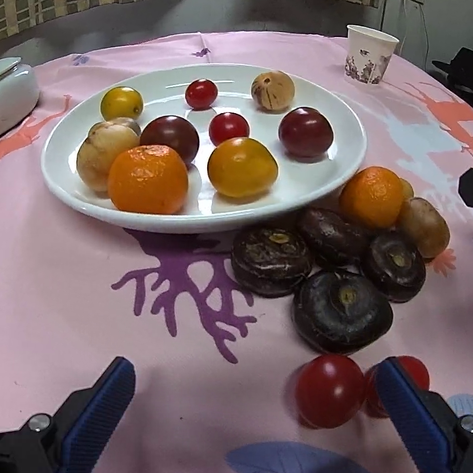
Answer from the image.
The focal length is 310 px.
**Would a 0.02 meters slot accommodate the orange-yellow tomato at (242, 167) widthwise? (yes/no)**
no

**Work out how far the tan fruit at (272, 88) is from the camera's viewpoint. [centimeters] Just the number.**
24.7

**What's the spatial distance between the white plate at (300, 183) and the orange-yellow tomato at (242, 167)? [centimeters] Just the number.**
5.3

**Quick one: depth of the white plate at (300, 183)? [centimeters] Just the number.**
20.4

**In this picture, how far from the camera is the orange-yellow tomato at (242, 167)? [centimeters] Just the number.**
16.7

